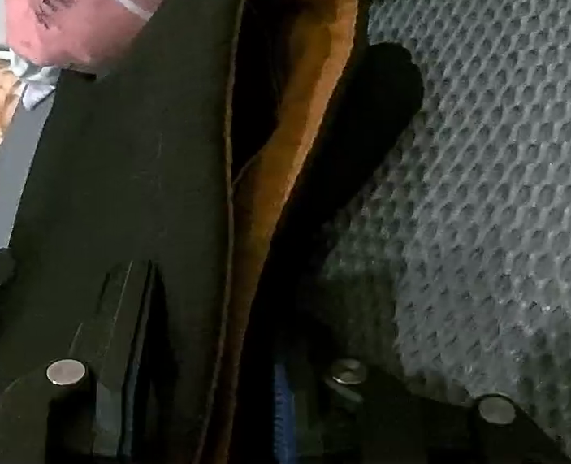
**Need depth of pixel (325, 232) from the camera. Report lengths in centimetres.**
The distance from the camera to pixel (325, 232) comes out to 15.3 cm.

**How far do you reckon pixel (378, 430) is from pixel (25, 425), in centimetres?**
The segment joining pixel (378, 430) and pixel (25, 425) has a length of 5.2 cm.

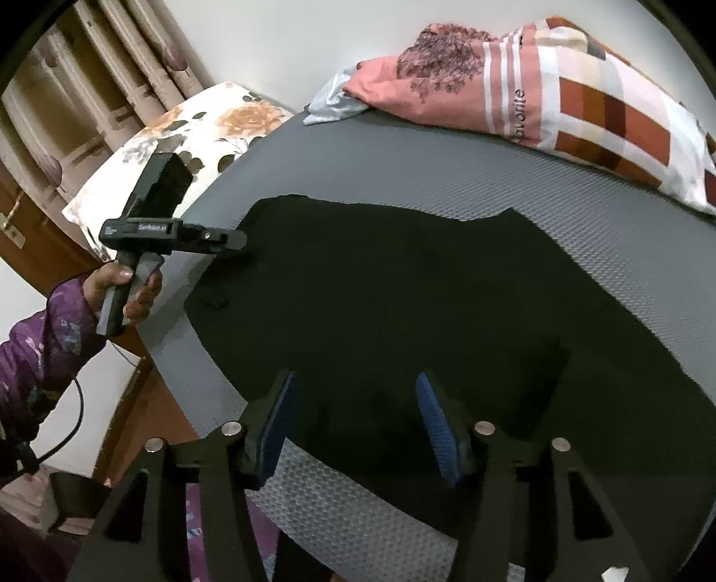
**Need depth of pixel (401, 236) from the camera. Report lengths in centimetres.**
The distance from the camera to pixel (401, 236) comes out to 22.3 cm.

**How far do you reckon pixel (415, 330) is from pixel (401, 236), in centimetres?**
The segment joining pixel (415, 330) and pixel (401, 236) has a length of 8.3 cm.

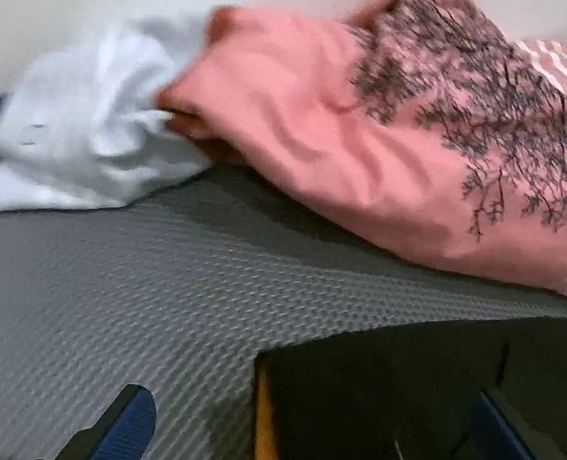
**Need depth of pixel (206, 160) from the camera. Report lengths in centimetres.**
The distance from the camera to pixel (206, 160) comes out to 23.5 cm.

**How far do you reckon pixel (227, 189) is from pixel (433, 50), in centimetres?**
The segment joining pixel (227, 189) and pixel (433, 50) has a length of 15.9 cm.

